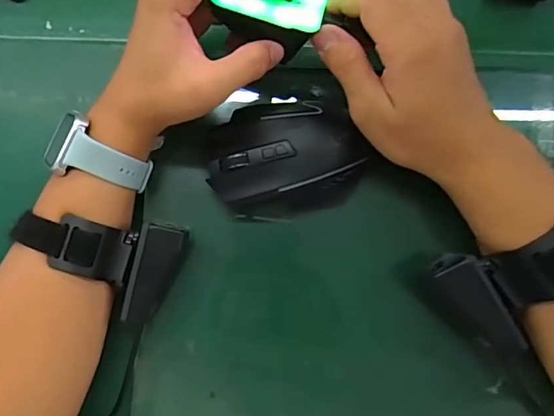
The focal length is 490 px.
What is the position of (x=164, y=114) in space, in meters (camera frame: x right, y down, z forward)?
(-0.069, -0.057, 0.286)

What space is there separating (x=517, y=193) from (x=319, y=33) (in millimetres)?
154

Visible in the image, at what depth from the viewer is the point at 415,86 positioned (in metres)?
0.294

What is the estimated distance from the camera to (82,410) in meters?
0.333

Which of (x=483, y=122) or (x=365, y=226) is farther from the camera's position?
(x=365, y=226)

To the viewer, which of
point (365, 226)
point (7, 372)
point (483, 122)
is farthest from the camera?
point (365, 226)

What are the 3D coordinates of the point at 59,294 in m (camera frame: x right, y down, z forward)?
(-0.136, 0.054, 0.289)

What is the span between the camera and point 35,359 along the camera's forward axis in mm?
281

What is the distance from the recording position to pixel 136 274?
1.029 ft

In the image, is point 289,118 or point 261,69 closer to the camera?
point 261,69

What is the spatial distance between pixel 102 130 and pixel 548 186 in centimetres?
27.3

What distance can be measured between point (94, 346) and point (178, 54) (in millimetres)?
201

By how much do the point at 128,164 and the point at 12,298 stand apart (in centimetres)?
11.0

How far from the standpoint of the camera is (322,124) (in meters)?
0.334

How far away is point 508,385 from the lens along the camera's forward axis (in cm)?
36.0

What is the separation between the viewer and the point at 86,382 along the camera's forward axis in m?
0.325

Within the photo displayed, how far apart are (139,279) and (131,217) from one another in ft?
0.151

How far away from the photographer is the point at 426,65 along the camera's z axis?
11.31 inches

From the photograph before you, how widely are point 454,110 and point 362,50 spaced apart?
7.0cm

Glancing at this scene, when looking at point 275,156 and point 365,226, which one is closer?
point 275,156

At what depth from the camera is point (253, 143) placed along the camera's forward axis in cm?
33.1

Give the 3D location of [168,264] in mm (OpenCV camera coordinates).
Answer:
(-74, 37, 321)

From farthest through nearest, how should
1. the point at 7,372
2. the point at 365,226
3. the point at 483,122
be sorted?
the point at 365,226 > the point at 483,122 > the point at 7,372
